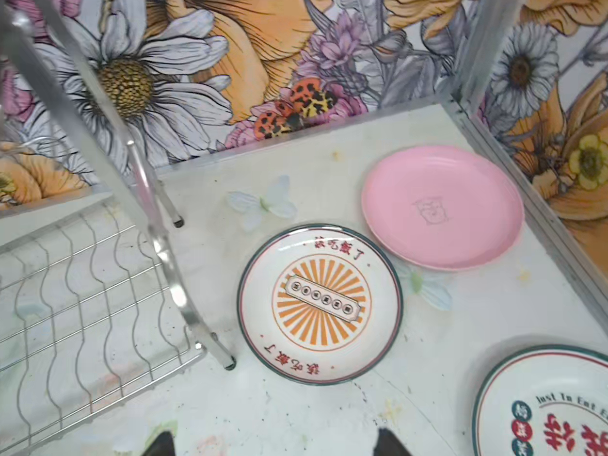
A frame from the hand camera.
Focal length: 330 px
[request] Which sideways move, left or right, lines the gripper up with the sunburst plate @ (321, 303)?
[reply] Right
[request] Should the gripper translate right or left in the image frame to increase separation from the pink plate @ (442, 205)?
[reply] Left
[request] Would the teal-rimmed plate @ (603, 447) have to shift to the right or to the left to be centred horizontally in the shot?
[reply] Left
